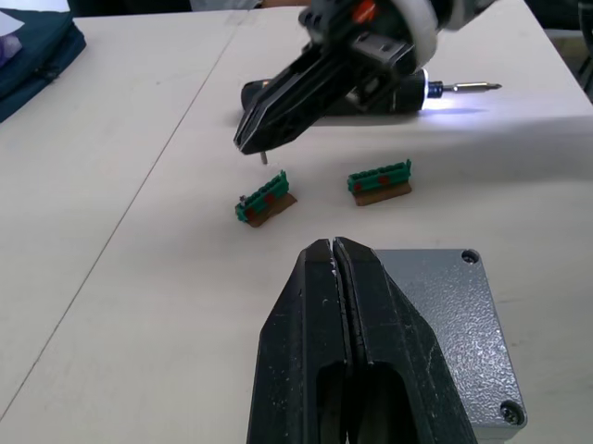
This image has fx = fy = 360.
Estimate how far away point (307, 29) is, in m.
0.193
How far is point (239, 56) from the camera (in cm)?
44.8
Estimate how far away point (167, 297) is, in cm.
22.7
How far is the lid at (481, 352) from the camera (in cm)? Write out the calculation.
Physical span ~ 7.5 cm
Edge pixels: (425, 250), (522, 426)
Span in pixels = sqrt((522 - 425)**2 + (426 - 250)**2) = 201 px
Distance from the camera = focal length * physical span / span in pixels = 360 * 7.5 / 201 = 13.4 cm
